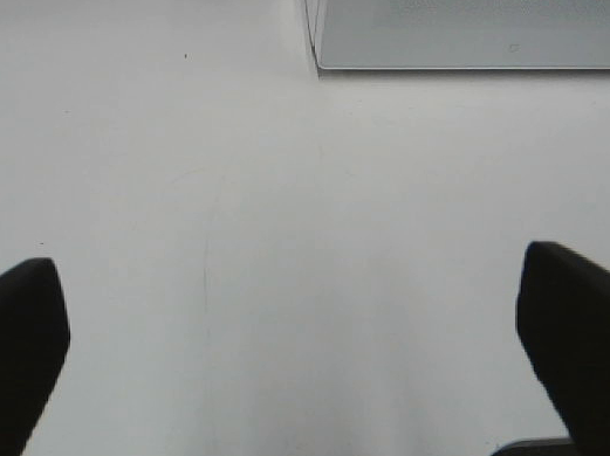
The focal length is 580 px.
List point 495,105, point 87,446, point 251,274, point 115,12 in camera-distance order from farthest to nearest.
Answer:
point 115,12, point 495,105, point 251,274, point 87,446

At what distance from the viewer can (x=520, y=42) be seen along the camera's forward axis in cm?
49.1

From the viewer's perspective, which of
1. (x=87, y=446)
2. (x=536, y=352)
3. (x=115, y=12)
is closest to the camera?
(x=536, y=352)

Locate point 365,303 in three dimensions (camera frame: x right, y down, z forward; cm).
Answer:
(3.9, 4.8, 37.4)

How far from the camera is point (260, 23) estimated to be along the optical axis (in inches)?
22.25

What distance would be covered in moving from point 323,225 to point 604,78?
315 millimetres

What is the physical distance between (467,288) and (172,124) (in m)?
0.262

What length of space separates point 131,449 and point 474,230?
0.260 m

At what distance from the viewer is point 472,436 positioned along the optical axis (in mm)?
327

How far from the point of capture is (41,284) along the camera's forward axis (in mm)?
111

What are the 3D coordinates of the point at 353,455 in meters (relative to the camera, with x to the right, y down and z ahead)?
(0.025, 0.119, 0.316)

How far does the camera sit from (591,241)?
41.5 centimetres

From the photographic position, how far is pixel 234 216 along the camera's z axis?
1.352 ft

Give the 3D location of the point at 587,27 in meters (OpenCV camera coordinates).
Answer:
(0.236, -0.169, 0.482)

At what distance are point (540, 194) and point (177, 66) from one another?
32.7cm

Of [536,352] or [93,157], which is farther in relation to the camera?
[93,157]

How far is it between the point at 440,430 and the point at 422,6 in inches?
12.44

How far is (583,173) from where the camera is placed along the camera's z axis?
45.7 centimetres

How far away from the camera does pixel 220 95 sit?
0.496 meters

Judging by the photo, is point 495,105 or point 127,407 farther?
point 495,105

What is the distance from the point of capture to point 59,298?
12.1cm

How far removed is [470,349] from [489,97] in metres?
0.247
